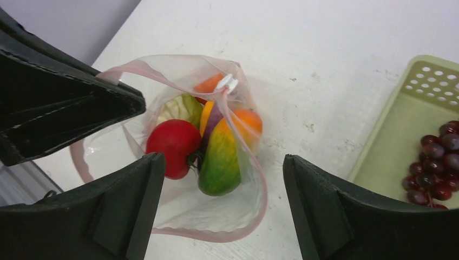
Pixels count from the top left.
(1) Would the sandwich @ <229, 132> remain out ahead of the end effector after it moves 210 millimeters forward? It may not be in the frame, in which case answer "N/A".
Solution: N/A
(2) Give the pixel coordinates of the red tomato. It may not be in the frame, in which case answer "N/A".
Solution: <173, 143>
